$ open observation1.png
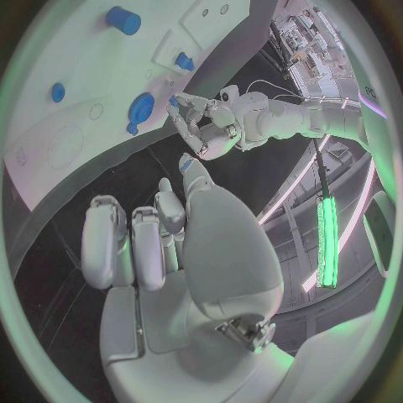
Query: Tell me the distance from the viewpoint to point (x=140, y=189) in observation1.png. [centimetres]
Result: 77.6
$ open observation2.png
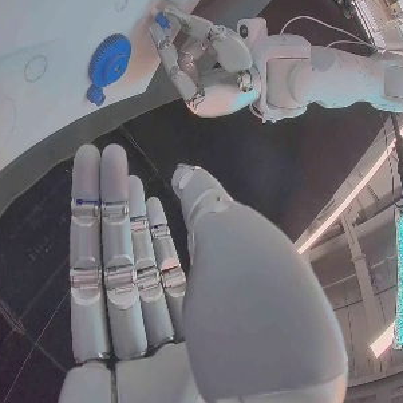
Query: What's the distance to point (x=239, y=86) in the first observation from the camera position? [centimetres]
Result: 51.4
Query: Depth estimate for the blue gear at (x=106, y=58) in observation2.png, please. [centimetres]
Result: 17.6
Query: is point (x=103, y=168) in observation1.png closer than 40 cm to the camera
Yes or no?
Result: yes
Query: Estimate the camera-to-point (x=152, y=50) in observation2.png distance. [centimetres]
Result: 26.7
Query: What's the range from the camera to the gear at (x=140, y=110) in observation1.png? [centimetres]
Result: 17.8
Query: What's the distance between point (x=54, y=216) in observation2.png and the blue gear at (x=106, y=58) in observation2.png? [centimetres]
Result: 65.9
